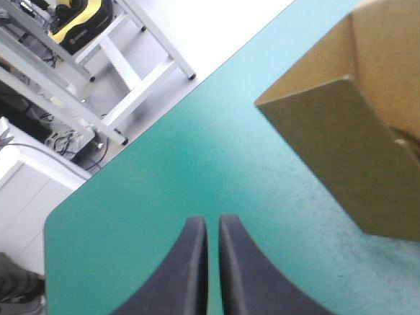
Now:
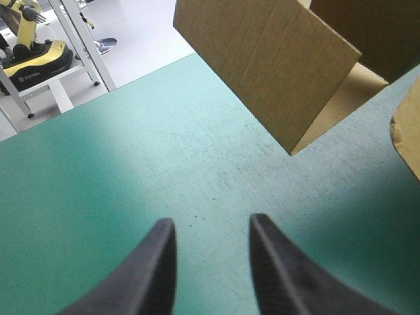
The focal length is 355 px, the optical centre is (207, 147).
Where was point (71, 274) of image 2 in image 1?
out of view
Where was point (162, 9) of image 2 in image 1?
out of view
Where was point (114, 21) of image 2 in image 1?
out of view
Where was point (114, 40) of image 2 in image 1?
out of view
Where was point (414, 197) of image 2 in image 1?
out of view
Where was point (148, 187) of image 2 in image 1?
hidden
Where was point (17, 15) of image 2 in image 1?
out of view
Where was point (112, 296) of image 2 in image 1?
on the gripper
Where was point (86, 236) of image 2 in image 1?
hidden
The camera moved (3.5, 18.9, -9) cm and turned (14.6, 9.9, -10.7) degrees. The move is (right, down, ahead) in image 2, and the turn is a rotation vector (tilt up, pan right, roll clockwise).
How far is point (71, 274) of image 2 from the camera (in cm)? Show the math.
Same point in image 1: out of view, so can't triangulate
Estimated depth ~ 41.0 cm
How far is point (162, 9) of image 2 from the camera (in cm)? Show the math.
Same point in image 1: out of view, so can't triangulate
Estimated depth ~ 369.9 cm
